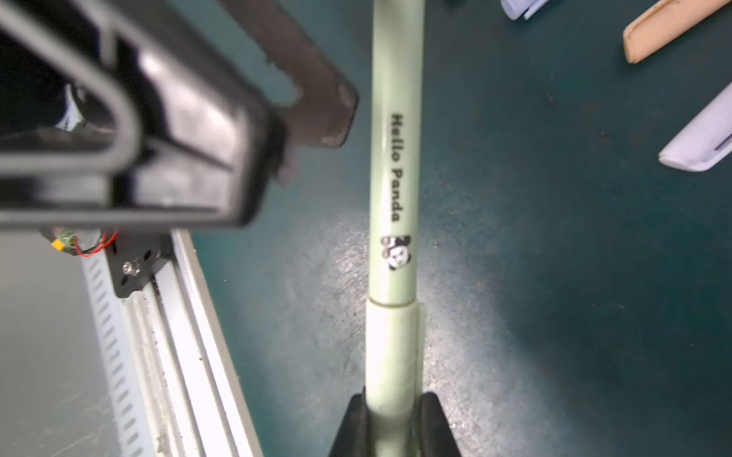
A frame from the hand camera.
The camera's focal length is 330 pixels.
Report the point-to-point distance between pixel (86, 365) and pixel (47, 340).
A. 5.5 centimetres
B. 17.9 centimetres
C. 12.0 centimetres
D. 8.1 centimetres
D
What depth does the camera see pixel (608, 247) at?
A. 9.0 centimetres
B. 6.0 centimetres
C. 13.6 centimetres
C
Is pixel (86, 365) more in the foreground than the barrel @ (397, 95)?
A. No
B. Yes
A
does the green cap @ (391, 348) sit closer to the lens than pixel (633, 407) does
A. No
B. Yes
B
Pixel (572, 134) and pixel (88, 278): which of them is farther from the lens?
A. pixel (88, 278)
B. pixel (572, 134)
A
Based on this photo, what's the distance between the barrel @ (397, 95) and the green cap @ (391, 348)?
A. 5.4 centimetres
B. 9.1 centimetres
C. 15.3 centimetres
A
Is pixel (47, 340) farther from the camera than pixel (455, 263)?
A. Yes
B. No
A
